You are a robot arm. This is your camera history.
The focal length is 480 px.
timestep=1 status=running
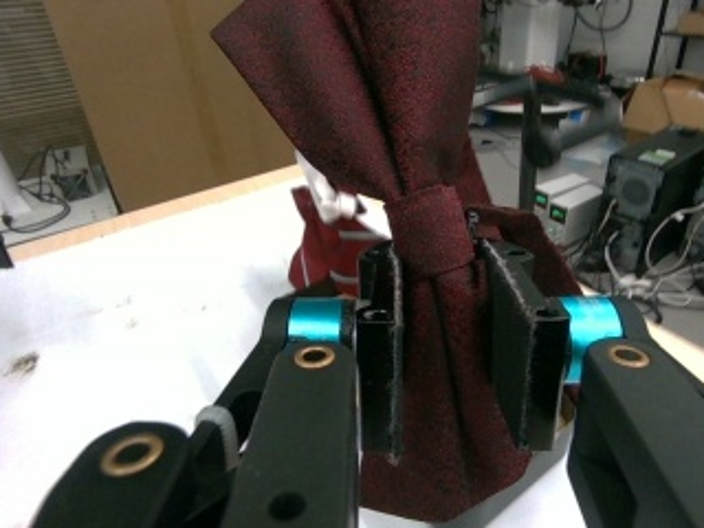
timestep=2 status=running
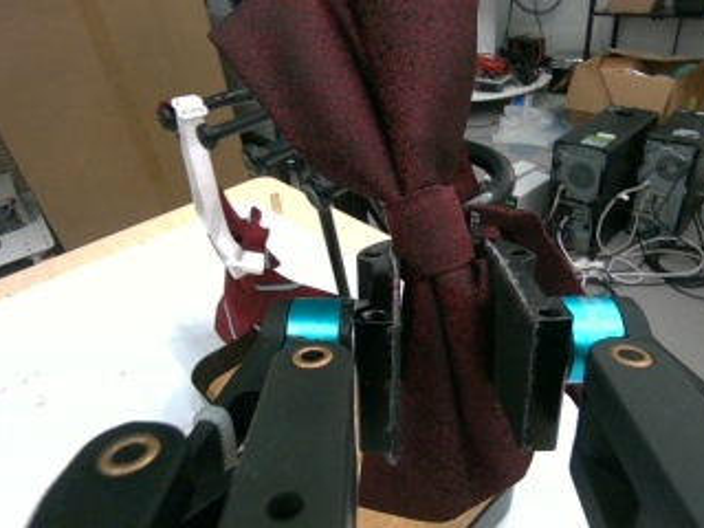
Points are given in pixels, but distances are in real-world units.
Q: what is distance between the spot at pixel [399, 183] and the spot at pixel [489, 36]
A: 127.3in
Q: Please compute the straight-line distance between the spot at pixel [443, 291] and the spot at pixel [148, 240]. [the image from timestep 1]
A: 18.8in
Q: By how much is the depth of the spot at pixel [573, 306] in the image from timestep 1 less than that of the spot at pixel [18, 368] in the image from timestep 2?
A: 12.5in
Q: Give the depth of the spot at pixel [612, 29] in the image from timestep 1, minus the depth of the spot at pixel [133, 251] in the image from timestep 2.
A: 88.0in
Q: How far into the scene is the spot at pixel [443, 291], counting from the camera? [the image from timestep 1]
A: 3.7in
